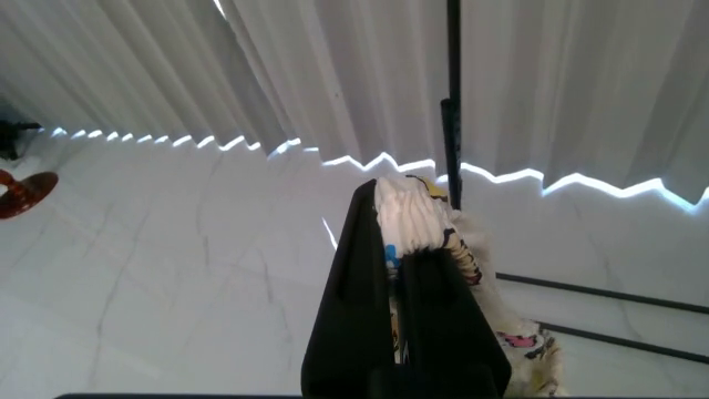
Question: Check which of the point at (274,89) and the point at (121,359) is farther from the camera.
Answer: I think the point at (274,89).

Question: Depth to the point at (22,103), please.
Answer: Close to 243 cm.

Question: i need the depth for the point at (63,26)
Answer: Somewhere near 174 cm.

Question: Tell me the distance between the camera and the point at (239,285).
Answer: 142 cm.

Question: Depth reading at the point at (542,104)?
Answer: Roughly 119 cm from the viewpoint.

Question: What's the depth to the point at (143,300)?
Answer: Roughly 147 cm.

